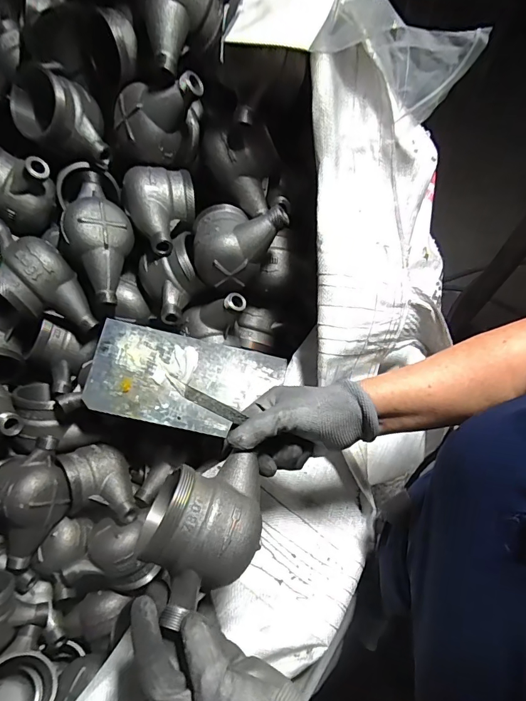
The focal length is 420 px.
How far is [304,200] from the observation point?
60.5cm

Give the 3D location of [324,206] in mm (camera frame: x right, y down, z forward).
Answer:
(68, -150, 479)

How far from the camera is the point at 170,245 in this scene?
54.4 centimetres

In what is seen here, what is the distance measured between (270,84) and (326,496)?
465mm

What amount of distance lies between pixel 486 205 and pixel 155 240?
1377mm

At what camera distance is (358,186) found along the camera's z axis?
1.595 ft

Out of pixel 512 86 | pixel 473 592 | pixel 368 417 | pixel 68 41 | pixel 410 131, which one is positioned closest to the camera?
pixel 473 592

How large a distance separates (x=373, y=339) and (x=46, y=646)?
22.34 inches

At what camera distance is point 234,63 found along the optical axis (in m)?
0.471

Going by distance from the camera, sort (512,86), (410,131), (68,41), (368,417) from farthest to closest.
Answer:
(512,86), (68,41), (410,131), (368,417)

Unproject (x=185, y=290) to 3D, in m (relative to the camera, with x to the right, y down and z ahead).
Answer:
(-0.098, -0.070, 0.565)

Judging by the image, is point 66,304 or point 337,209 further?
point 66,304

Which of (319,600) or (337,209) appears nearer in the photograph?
(319,600)

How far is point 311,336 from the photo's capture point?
0.549 metres

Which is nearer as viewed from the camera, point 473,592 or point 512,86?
point 473,592

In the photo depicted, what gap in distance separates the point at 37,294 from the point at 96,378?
0.116 metres

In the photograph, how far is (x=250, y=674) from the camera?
0.850 feet

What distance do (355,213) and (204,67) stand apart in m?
0.254

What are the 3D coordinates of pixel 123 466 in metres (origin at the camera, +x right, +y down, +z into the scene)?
(-0.188, 0.162, 0.565)

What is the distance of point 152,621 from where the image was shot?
0.281 m

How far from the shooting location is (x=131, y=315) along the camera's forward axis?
1.914ft

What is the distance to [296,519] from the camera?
0.465 metres

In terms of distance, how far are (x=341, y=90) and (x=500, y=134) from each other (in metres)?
1.042
